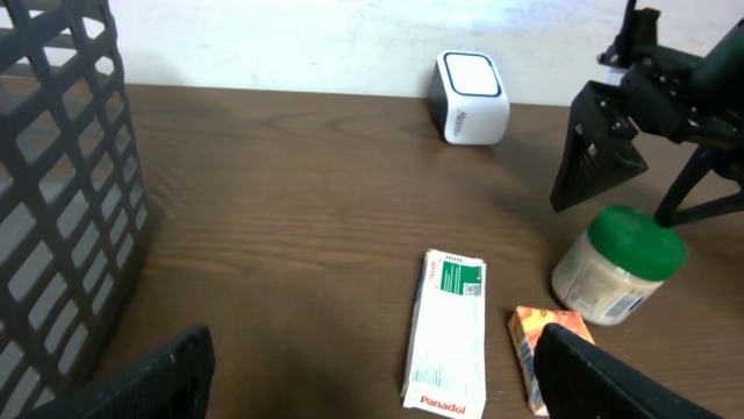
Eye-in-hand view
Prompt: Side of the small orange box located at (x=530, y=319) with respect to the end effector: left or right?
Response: right

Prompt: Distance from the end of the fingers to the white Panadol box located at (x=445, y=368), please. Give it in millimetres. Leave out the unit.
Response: 184

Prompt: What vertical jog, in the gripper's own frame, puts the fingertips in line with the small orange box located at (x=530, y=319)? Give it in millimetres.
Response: down 128

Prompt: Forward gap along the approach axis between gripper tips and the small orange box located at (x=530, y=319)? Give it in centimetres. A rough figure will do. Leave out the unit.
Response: 15

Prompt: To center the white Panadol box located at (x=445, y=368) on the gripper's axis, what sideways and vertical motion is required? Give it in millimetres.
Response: right 49, down 137

